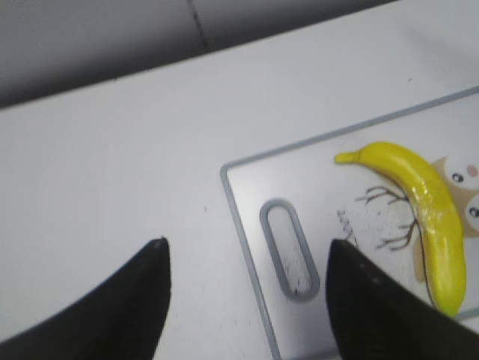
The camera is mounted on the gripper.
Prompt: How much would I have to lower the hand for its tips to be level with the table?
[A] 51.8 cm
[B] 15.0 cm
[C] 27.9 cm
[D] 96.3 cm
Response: [C]

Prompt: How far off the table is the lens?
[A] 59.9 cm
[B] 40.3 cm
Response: [B]

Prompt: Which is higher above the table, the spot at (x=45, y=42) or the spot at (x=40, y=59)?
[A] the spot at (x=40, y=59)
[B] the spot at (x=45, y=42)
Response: [B]

